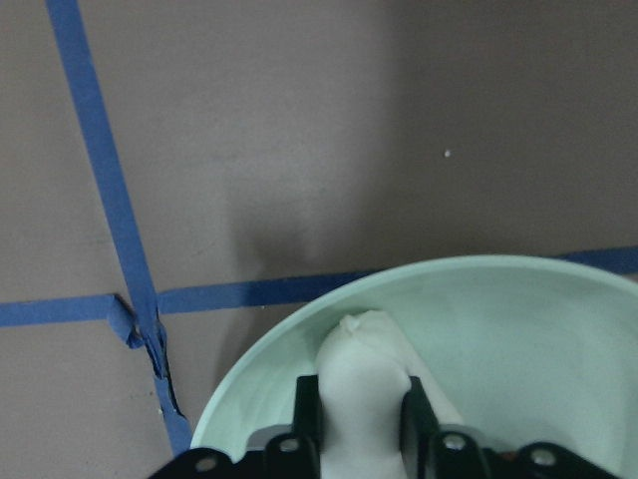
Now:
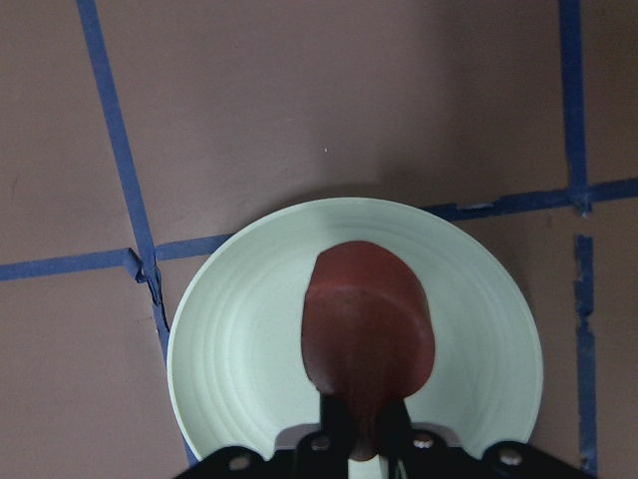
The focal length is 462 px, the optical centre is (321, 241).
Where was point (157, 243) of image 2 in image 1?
[159, 289]
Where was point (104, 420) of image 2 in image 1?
out of view
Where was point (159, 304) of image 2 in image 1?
[163, 377]
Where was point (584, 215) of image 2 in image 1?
out of view
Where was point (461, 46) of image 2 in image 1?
out of view
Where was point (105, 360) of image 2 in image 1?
[83, 446]
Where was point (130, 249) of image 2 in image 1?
[116, 296]
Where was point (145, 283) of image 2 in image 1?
[141, 347]
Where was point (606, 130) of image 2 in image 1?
out of view
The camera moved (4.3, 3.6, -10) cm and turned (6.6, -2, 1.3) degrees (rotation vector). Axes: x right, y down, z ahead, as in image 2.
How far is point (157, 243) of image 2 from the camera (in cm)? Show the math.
Match in image 1: (159, 289)
Lens distortion: small
Without the rotation = (159, 289) rotated by (-6.6, 2, -1.3) degrees = (176, 346)
Parallax in y = 346 - 243 = 103 px
Pixels from centre = 346 - 241 = 105 px
Depth = (focal length * move down - pixels from centre * move ahead) / parallax = (462 * 3.6 - 105 * (-10)) / 103 = (1663.2 - (-1050)) / 103 = 2713.2 / 103 = 26.3 cm
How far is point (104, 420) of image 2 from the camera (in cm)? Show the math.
Match in image 1: out of view, so can't triangulate
Depth ≈ 29.5 cm
